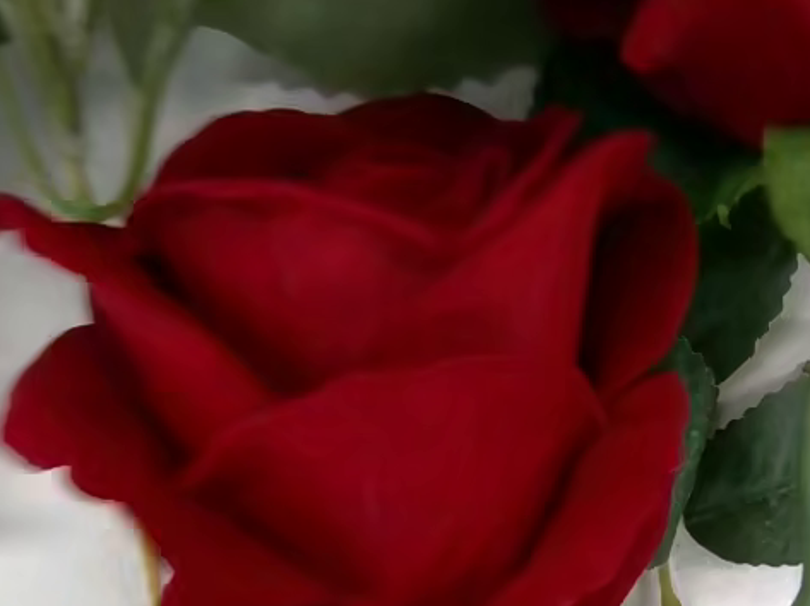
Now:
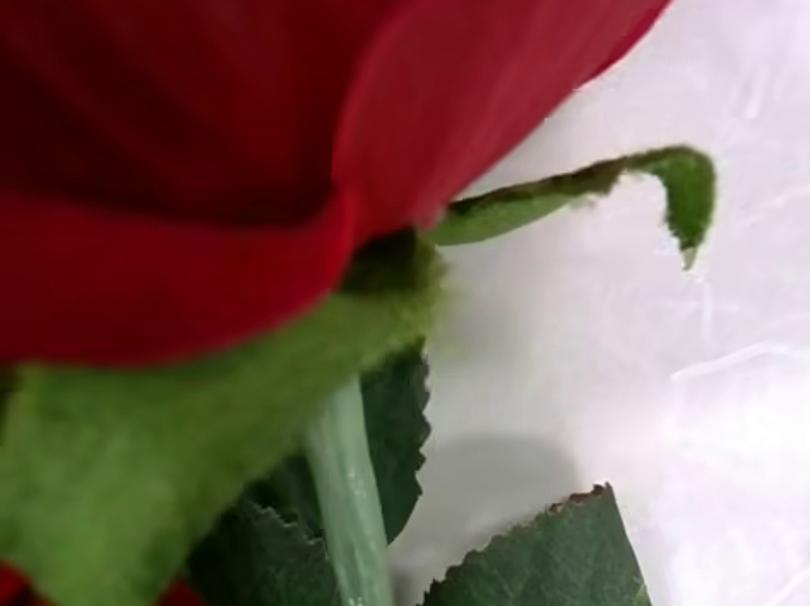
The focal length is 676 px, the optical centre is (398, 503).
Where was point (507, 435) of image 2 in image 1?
out of view
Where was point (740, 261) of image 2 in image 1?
out of view
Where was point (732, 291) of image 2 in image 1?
out of view
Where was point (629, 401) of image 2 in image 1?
out of view
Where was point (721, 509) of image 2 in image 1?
out of view
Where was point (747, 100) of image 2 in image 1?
out of view
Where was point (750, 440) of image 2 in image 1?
out of view
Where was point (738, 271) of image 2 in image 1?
out of view
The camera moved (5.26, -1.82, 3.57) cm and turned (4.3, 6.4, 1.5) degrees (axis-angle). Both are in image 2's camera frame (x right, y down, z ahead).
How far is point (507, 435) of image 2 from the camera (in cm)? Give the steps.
Same point in image 1: out of view, so can't triangulate
Estimated depth ≈ 8.1 cm
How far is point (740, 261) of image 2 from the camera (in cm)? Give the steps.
Same point in image 1: out of view, so can't triangulate
Estimated depth ≈ 7.4 cm
